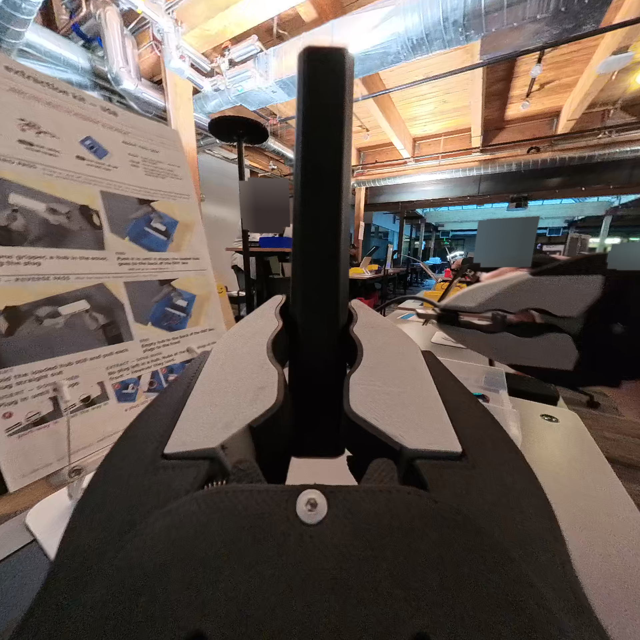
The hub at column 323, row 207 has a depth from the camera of 11 centimeters.
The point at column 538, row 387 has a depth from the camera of 77 centimeters.
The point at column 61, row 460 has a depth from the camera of 27 centimeters.
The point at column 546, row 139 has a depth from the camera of 461 centimeters.
